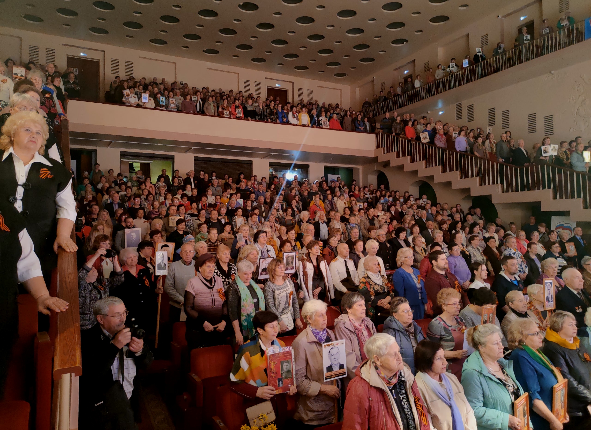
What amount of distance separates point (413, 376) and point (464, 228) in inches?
295

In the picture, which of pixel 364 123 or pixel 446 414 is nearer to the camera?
pixel 446 414

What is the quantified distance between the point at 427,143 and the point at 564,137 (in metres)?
3.42

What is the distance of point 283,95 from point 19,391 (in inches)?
648

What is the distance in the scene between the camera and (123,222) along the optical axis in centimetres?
638

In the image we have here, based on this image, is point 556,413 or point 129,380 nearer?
point 129,380

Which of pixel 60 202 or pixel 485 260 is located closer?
pixel 60 202

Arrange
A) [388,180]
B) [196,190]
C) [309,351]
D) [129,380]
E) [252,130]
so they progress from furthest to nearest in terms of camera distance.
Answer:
1. [388,180]
2. [252,130]
3. [196,190]
4. [309,351]
5. [129,380]

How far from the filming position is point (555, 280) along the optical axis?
4746 millimetres

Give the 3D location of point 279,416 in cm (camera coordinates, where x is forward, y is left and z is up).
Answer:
(276, 11, -138)

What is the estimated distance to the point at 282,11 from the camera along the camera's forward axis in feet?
39.8

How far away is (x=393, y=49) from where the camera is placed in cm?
1497

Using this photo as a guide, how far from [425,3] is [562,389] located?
1170cm

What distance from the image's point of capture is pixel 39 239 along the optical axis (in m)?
1.92

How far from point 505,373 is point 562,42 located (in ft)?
33.6

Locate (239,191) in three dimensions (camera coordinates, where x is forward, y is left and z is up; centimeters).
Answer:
(1040, 144, 60)

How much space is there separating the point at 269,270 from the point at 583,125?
33.5 ft

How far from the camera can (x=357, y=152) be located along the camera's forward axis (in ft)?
45.7

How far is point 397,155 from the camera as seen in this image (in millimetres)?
13219

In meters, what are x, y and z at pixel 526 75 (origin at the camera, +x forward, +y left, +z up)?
(11.18, -6.41, 3.87)

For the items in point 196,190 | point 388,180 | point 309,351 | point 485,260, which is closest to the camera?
point 309,351

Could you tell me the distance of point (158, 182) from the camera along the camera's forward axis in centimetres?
1013

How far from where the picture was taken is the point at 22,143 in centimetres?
189
